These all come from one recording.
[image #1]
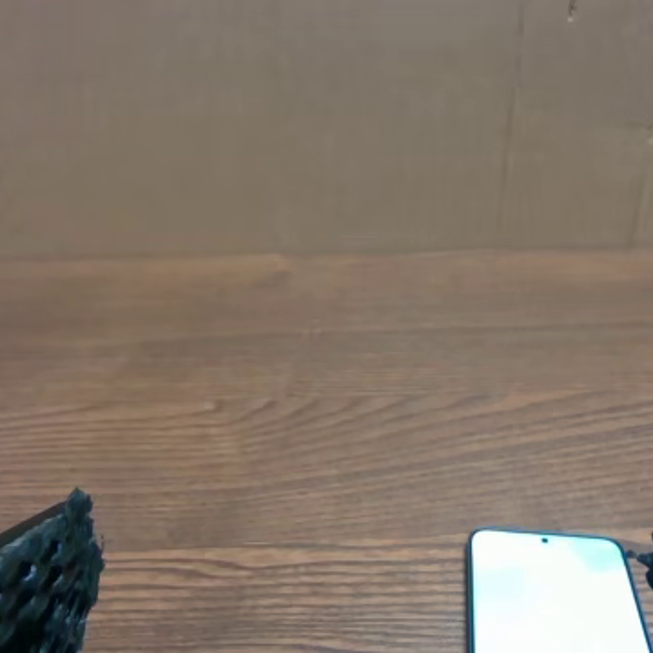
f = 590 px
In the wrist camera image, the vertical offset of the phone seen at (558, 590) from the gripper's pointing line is 15 centimeters down.
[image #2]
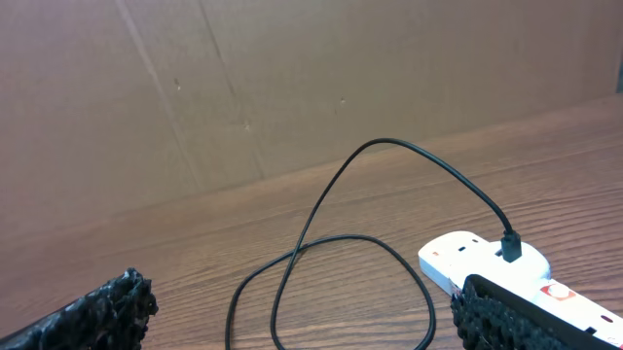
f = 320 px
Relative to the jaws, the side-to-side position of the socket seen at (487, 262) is 14 centimeters to the right.
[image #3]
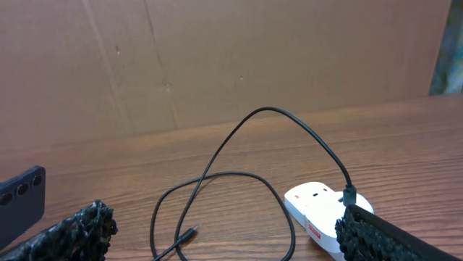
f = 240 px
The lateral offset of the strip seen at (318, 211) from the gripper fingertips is 10 centimeters to the right.
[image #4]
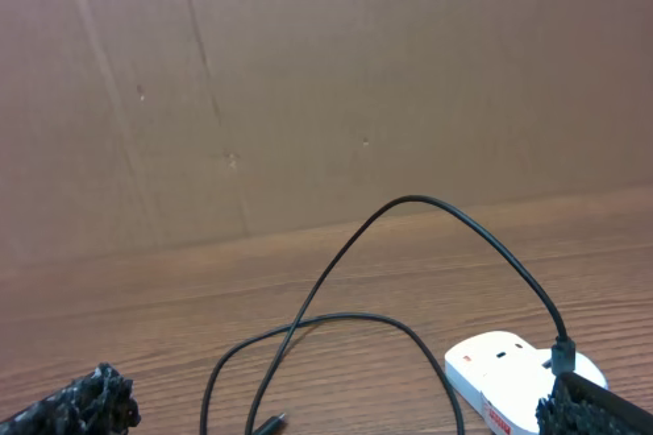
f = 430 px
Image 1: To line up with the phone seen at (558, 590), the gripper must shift right.
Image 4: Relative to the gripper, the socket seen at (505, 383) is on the right.
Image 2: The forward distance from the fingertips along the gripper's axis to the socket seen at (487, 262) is 12 centimeters.
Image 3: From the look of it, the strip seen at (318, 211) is 25 centimeters from the camera.
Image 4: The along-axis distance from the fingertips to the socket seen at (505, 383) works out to 12 centimeters.
